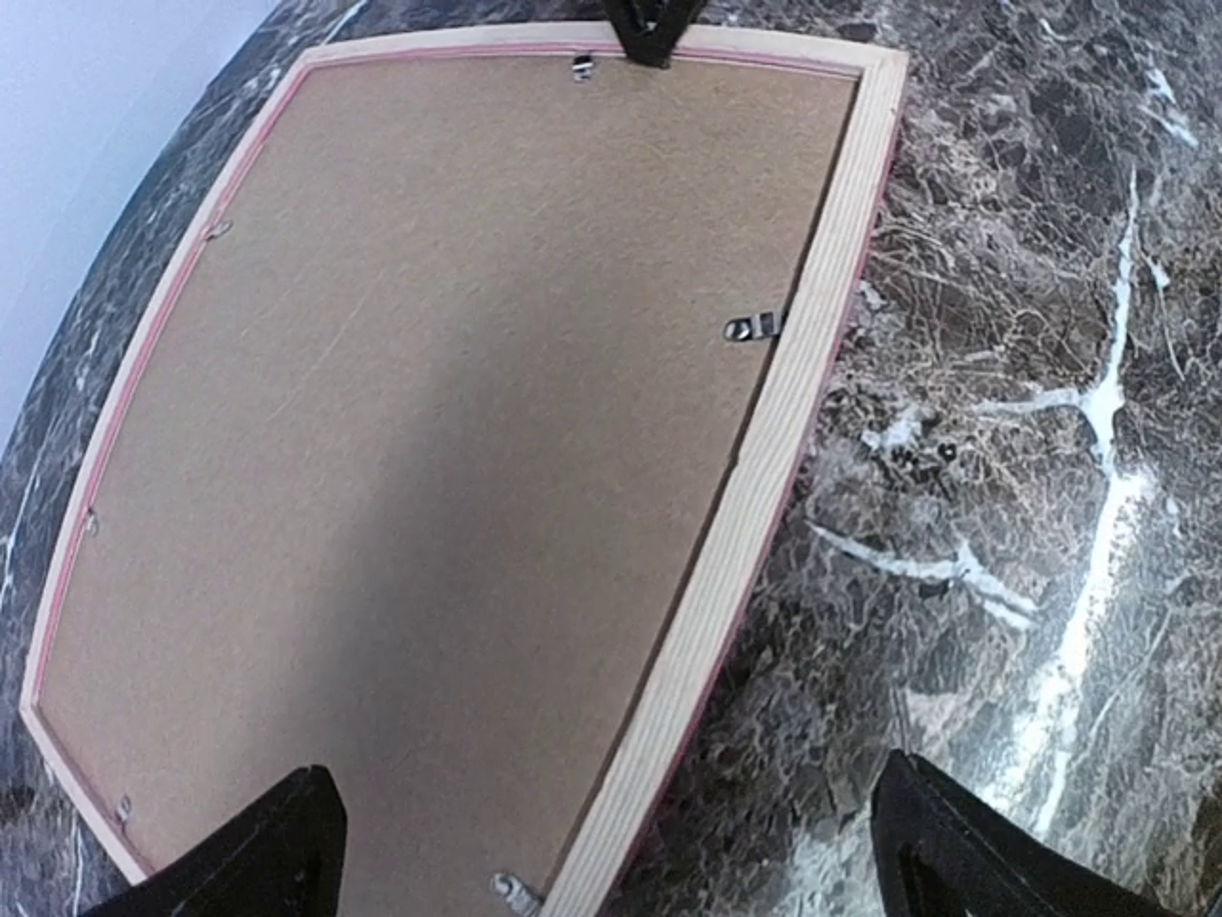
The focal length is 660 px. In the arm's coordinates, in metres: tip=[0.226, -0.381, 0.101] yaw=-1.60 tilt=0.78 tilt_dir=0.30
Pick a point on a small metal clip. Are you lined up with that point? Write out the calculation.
Small metal clip: pixel (760, 325)
Going straight down, the gripper lands at: (703, 742)
Offset right in the picture ≈ 0.026 m
Offset up in the picture ≈ 0.122 m
Picture right, in the arm's axes = (cos(yaw), sin(yaw)) = (cos(-1.60), sin(-1.60)) = (-0.029, -1.000)
Picture up, in the arm's axes = (-sin(yaw), cos(yaw)) = (1.000, -0.029)
Move = offset right * picture right + offset up * picture up = 0.026 * (-0.029, -1.000) + 0.122 * (1.000, -0.029) = (0.121, -0.030) m
Goal = tip + move = (0.226, -0.381) + (0.121, -0.030) = (0.347, -0.411) m
Distance to move = sqrt(0.121^2 + (-0.030)^2) = 0.125 m
Lined up (within 0.02 m)? 0.125 >= 0.02, so no
